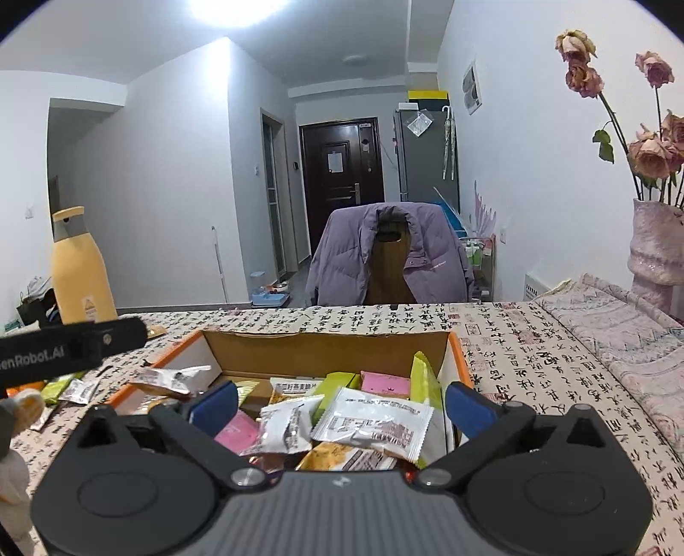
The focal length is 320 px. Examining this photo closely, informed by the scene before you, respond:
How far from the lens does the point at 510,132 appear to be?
126.4cm

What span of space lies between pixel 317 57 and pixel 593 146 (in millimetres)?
3458

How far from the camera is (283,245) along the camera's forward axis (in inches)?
150.65

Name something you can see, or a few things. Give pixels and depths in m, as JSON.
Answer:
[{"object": "box", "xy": [325, 349], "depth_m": 0.373}]

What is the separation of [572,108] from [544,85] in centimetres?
22.9

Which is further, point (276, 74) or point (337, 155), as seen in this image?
point (337, 155)

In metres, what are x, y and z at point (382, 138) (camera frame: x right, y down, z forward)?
(0.569, -2.445, 4.079)

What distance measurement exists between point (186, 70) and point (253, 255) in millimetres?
2036

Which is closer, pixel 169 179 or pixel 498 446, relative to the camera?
pixel 498 446

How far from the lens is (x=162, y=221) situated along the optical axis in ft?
8.685

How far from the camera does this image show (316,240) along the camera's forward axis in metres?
4.738

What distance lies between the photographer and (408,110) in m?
2.482

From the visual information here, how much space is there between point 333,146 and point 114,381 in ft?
14.983

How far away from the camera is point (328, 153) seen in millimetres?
4278

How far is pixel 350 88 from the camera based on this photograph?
367.0 cm

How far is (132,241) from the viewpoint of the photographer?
274.8 cm

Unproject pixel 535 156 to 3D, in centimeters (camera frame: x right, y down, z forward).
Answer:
(82.4, -65.4, 107.1)

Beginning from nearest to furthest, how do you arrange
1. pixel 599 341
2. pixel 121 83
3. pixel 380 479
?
pixel 380 479 → pixel 599 341 → pixel 121 83
